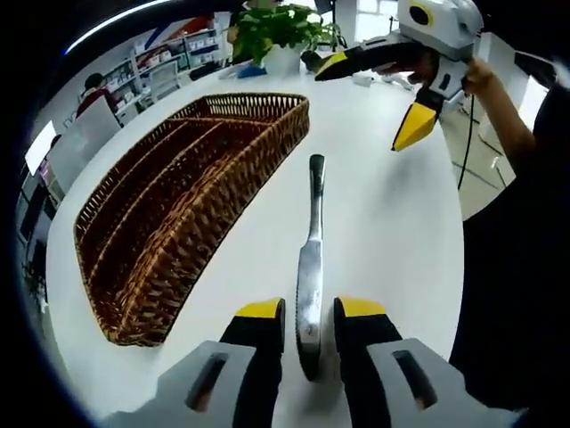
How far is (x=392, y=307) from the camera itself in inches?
5.00

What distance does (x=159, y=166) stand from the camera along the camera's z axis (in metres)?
0.212

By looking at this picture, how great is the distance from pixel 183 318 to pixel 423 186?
0.959ft

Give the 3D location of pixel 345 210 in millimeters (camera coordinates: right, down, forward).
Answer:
(42, -9, 180)

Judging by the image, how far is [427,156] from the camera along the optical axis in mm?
236

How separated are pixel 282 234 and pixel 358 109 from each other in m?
0.311

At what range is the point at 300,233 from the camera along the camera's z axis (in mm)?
167

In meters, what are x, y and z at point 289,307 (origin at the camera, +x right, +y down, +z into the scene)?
(-0.009, 0.066, 0.132)

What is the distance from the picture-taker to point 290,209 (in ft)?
0.598

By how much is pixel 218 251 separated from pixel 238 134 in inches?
5.76

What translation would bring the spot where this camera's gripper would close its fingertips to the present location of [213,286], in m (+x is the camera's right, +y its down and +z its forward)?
(-0.072, 0.006, 0.015)

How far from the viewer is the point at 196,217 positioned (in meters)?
0.124

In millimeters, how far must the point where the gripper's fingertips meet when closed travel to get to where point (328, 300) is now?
27

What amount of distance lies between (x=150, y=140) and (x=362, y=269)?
37.8 cm

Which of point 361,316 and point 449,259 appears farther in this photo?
point 449,259

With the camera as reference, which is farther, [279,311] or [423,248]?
[423,248]

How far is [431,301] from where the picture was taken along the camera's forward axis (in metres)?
0.125

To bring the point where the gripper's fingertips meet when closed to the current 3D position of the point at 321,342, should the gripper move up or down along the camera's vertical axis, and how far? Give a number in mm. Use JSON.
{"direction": "down", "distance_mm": 39}

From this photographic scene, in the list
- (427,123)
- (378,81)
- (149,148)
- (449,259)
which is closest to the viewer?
(427,123)

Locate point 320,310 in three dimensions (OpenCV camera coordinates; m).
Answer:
(0.014, 0.067, 0.128)

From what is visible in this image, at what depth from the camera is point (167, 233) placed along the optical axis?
6.36 inches

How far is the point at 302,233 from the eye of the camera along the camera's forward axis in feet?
0.549

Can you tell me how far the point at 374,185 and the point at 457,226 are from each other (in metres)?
0.115

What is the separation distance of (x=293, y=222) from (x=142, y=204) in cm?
15.7

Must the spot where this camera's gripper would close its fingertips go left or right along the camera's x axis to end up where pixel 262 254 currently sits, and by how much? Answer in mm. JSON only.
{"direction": "left", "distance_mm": 31}

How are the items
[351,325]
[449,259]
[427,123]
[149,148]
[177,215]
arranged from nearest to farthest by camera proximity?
[351,325] < [427,123] < [449,259] < [177,215] < [149,148]

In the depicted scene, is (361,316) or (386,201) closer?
(361,316)
